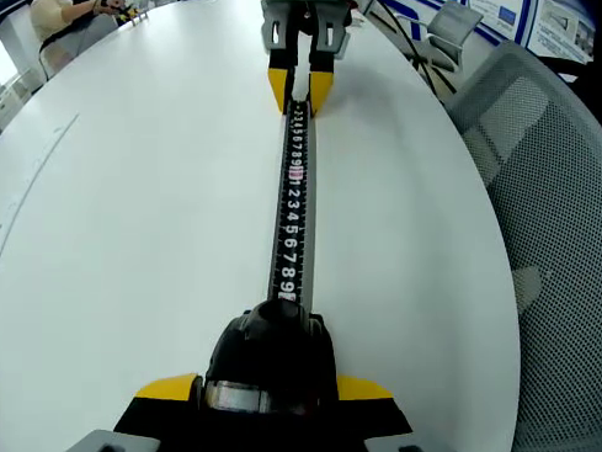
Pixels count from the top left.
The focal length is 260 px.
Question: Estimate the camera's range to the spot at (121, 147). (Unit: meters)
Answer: about 0.247 m

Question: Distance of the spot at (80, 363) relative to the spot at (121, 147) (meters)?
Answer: about 0.241 m

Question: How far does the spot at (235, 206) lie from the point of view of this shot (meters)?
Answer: about 0.201 m

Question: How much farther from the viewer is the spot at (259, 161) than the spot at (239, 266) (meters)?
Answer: about 0.049 m

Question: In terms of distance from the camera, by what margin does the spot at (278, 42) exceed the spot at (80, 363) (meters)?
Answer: about 0.095 m

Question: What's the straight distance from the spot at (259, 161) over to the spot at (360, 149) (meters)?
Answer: about 0.095 m

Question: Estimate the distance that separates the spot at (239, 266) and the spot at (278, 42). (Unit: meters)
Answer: about 0.224 m

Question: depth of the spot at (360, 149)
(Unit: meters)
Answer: about 0.238 m

